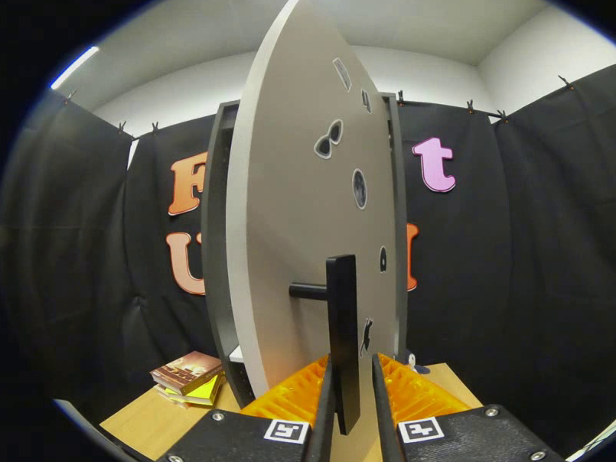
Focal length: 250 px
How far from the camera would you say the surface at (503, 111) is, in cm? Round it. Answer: ~87 centimeters
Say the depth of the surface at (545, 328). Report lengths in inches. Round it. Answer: ~22 inches
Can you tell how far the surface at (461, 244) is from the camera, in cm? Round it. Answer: ~86 centimeters
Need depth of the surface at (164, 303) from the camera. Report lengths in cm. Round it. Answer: ~99 centimeters
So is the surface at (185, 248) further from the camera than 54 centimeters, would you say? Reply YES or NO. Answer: YES
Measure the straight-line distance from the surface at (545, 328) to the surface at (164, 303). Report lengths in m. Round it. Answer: ~1.65 meters
